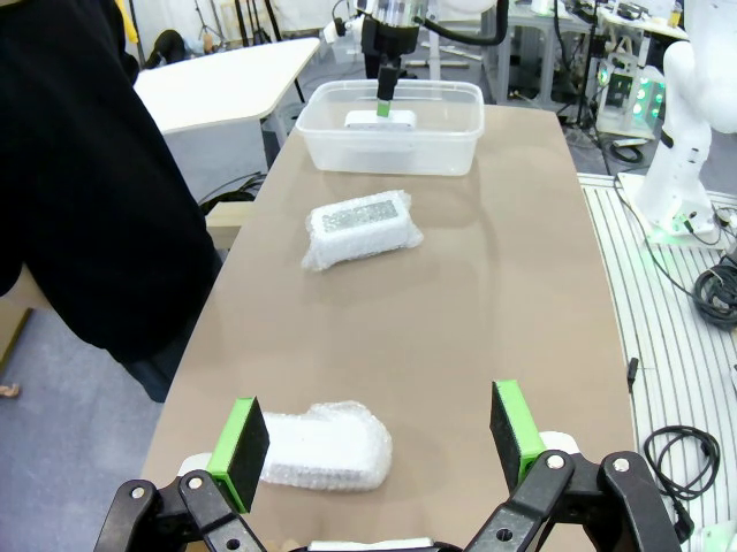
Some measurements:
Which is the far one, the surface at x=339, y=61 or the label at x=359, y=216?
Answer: It's the surface at x=339, y=61.
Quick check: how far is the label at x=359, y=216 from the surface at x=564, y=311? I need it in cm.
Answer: Just about 32.1 cm.
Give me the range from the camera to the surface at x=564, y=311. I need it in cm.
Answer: The depth is 53.5 cm.
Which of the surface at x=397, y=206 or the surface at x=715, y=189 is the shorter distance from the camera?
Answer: The surface at x=397, y=206.
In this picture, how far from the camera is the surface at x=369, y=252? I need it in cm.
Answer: I'd estimate 61.0 cm.
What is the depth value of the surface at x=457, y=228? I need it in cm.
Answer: Roughly 64.9 cm.
